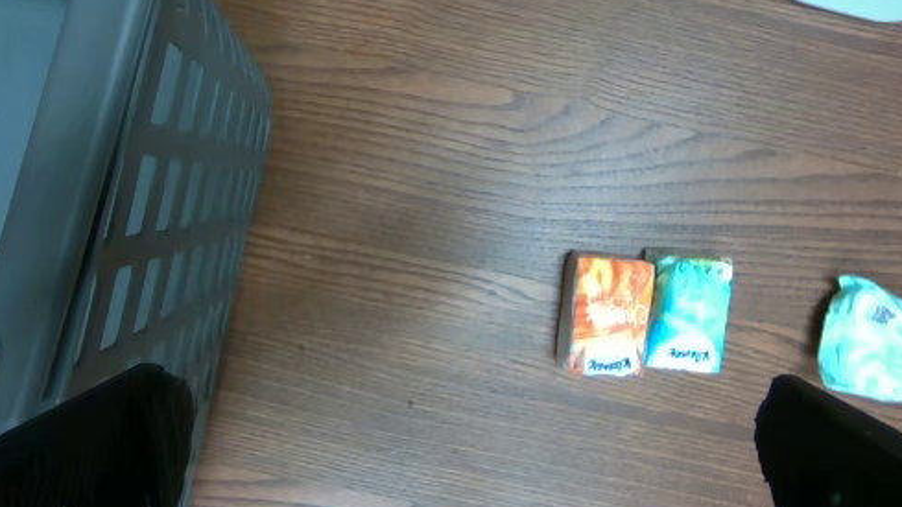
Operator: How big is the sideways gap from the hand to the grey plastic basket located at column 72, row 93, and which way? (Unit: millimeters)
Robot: Left 76 mm.
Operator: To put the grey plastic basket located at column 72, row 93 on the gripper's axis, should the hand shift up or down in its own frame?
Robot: Up.
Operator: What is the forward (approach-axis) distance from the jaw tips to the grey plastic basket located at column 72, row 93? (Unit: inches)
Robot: Around 1.6 in.
